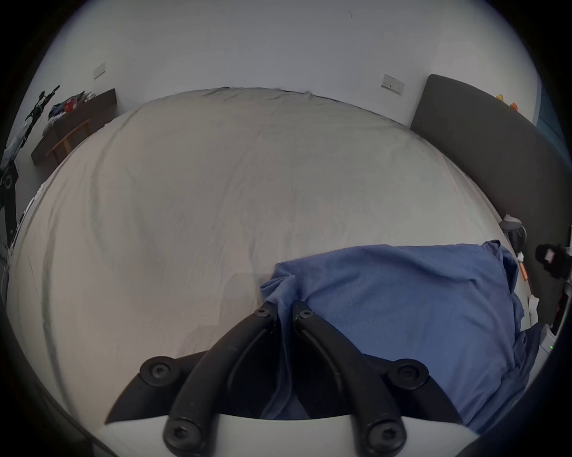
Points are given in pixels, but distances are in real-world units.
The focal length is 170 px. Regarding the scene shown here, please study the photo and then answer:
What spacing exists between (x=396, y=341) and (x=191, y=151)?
33.4cm

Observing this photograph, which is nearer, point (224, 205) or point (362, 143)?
point (224, 205)

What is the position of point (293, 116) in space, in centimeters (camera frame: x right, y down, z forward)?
(1.8, -29.9, 38.3)

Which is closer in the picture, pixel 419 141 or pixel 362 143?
pixel 362 143

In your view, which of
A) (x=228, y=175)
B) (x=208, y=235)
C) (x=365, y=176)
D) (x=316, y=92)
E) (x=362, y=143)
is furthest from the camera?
(x=316, y=92)

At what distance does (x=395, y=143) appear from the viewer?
15.59 inches

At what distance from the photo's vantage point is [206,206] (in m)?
0.150

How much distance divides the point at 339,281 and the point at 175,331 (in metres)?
0.125

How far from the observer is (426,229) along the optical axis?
0.174 metres

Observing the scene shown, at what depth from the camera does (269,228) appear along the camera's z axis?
0.143m

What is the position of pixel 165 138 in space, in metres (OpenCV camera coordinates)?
(-0.237, -0.179, 0.247)

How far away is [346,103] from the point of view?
81.5 centimetres

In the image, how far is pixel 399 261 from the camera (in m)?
0.141

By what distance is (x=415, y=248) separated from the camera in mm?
151

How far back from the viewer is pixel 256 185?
17.7 cm

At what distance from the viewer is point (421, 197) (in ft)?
0.724

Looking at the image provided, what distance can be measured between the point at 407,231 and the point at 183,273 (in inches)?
8.84

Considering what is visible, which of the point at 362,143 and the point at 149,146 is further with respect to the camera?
the point at 362,143

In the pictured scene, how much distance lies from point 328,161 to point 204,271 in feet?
0.713

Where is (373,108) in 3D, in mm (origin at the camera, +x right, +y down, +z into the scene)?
(576, -804, 842)

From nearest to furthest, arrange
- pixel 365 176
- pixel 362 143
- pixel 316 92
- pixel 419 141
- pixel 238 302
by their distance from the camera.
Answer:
pixel 238 302
pixel 365 176
pixel 362 143
pixel 419 141
pixel 316 92

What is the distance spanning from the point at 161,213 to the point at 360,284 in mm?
193

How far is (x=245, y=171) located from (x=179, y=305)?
0.519ft
